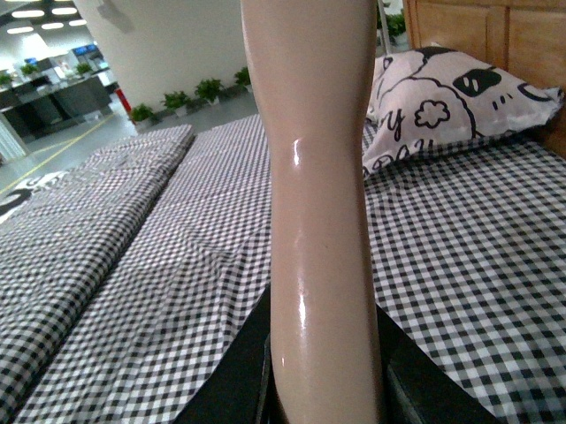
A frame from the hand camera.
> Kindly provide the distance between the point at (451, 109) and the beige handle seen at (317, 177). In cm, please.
75.4 centimetres
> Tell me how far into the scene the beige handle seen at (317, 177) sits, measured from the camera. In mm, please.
83 millimetres
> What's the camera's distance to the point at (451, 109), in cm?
72.3 centimetres
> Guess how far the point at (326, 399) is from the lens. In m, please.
0.065 metres
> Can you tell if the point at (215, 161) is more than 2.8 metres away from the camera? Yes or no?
No
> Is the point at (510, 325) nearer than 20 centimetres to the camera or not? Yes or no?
No
